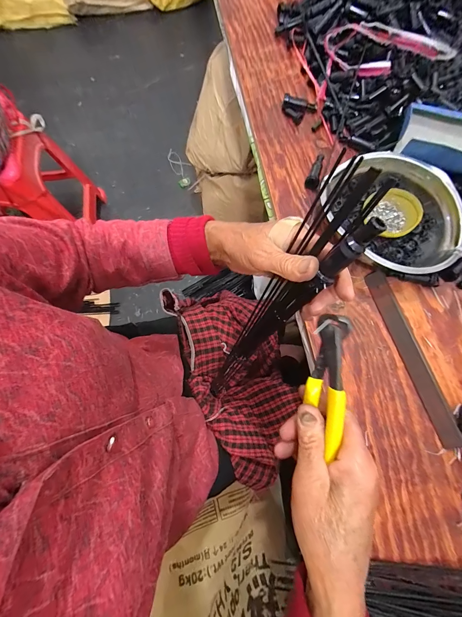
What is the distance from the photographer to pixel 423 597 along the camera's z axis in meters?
0.329

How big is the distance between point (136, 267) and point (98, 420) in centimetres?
18.4

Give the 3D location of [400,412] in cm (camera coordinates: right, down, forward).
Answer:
(24.6, 15.1, 39.0)

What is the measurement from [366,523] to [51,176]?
62.61 inches

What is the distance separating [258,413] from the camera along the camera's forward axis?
58.5 cm

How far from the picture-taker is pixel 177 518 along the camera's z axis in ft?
1.409

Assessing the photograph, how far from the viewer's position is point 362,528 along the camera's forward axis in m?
0.184

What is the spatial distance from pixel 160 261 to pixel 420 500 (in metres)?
0.468

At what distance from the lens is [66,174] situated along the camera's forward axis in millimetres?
1250

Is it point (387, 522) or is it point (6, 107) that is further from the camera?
point (6, 107)

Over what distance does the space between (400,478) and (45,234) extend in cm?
53.3

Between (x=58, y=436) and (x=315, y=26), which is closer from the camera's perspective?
(x=58, y=436)

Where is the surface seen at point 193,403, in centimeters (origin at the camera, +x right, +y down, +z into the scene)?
(-6.5, 16.6, 46.8)

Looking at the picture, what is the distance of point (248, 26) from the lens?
605 mm

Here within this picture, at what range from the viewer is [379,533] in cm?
35.3

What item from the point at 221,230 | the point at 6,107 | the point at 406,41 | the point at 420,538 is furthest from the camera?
the point at 6,107

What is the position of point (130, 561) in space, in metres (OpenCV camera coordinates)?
(-0.067, 0.168, 0.179)

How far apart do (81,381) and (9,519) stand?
0.090 meters

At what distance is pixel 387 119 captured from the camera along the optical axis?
0.502 meters

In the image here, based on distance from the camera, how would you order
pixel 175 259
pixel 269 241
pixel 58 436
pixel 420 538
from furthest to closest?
pixel 420 538 → pixel 175 259 → pixel 269 241 → pixel 58 436

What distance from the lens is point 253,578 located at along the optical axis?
504mm

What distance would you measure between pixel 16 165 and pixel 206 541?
129.3cm

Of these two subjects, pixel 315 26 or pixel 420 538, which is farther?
pixel 315 26
